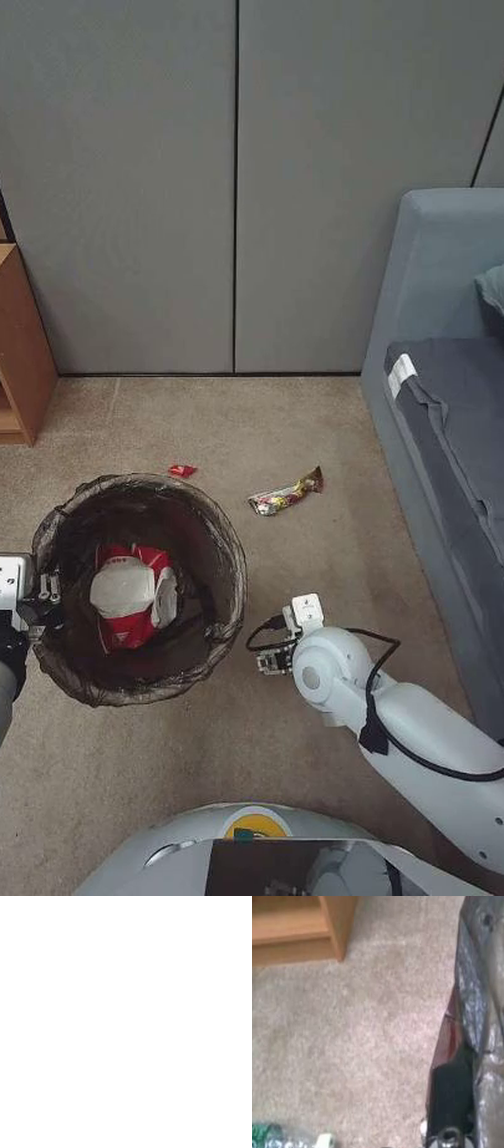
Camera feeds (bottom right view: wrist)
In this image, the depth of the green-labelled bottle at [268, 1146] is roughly 630 millimeters.
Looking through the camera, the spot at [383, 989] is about 848 millimeters away.
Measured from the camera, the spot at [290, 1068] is 771 millimeters away.
